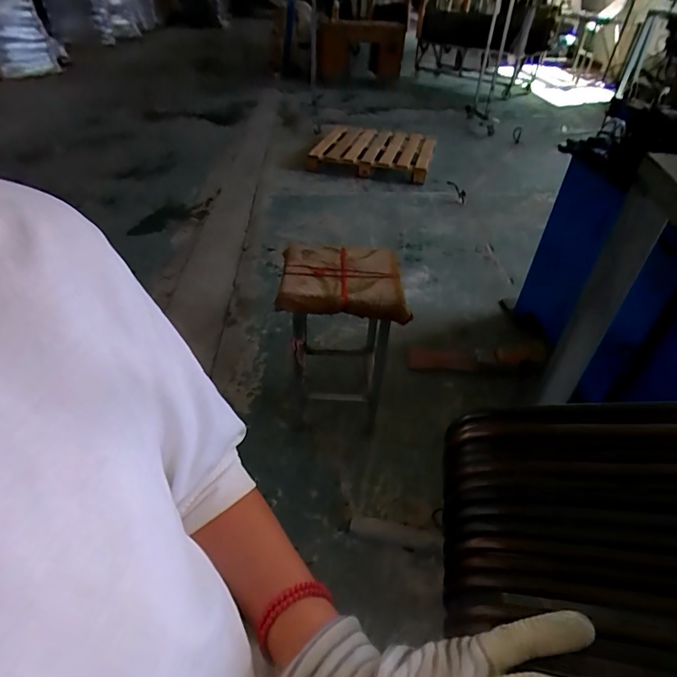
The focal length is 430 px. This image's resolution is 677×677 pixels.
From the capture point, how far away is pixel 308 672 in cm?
23.9

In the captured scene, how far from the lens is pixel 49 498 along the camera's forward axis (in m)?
0.16

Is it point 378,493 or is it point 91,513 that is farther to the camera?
point 378,493

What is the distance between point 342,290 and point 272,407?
0.67 m

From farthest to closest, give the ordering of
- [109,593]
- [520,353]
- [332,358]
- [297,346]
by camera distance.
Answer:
[520,353], [332,358], [297,346], [109,593]

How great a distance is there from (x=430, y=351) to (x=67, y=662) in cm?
218.9

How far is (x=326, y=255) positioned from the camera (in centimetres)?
150.9

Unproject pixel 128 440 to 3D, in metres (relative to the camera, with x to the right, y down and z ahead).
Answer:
(-0.100, 0.049, 0.206)

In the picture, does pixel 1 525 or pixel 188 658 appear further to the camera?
pixel 188 658

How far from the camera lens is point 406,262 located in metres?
2.79

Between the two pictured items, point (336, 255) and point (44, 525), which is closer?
point (44, 525)

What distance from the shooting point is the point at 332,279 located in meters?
1.40

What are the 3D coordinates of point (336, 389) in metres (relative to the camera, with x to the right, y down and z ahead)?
(-0.008, 0.195, 1.667)

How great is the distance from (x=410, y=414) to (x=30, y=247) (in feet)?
5.15

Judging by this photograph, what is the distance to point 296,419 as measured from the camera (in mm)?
1835

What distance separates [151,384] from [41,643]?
0.397ft

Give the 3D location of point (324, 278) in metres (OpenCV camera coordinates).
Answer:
(-0.046, -0.193, 1.403)

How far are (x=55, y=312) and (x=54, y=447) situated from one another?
0.179 feet

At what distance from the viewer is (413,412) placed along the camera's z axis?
5.457 ft

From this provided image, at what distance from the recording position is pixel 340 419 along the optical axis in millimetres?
1708

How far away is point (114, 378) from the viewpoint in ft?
0.68

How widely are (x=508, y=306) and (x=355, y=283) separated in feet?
4.42

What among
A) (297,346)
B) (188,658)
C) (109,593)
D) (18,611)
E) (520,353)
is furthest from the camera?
(520,353)
